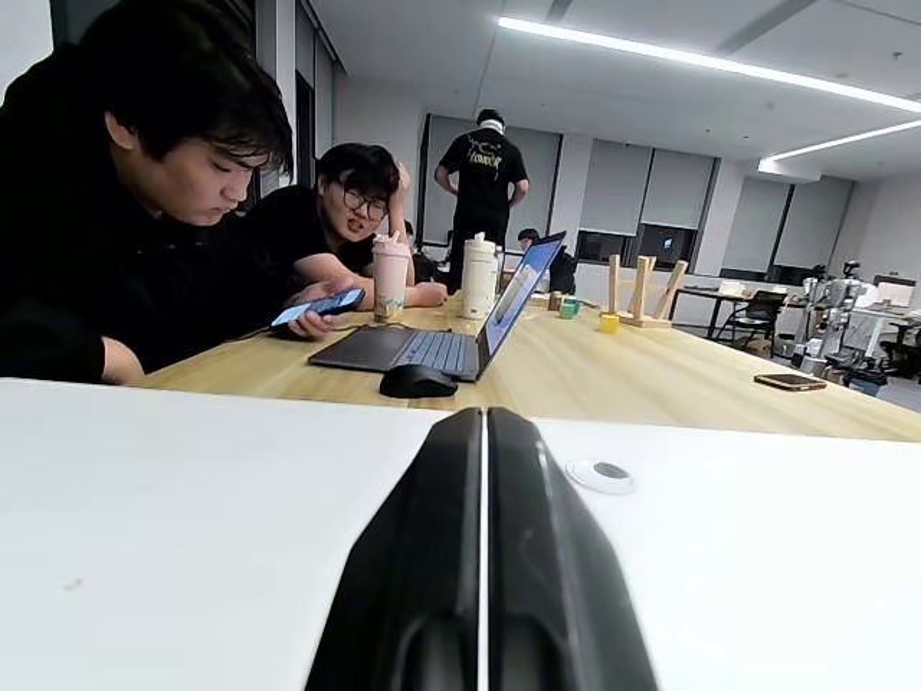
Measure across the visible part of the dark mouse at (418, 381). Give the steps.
True size: about 8.3 cm
Endpoints: (382, 381), (452, 381)
Size in the image = 452 - 382 = 70 px
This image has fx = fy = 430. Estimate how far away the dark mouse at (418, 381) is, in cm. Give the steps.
Depth = focal length * true size / size in the image = 430 * 8.3 / 70 = 51.0 cm
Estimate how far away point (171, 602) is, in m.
0.202
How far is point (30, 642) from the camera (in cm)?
17.3
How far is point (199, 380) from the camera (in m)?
0.508
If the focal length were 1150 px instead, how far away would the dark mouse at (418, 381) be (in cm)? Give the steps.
Depth = focal length * true size / size in the image = 1150 * 8.3 / 70 = 136.4 cm
